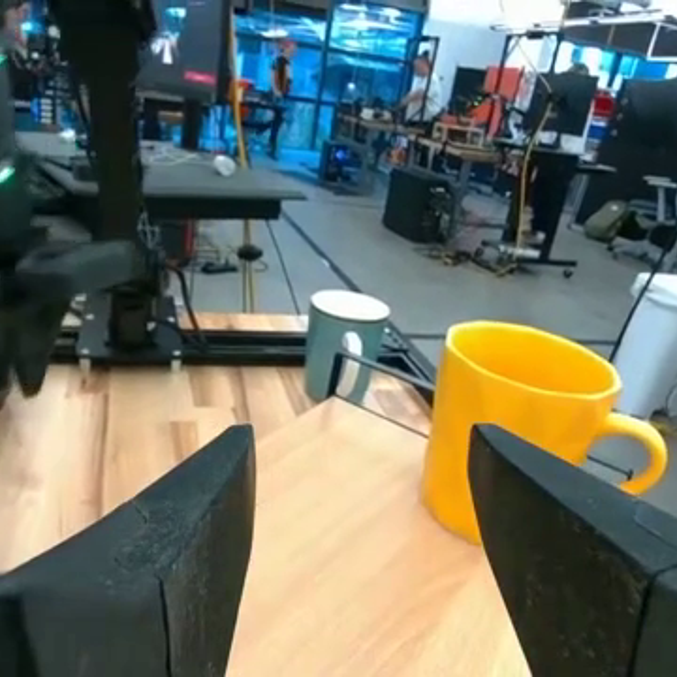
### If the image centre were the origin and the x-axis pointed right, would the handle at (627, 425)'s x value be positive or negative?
positive

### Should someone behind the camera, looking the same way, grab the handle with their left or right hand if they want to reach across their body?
left

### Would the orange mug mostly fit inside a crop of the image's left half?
no

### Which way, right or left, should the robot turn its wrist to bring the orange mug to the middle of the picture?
right

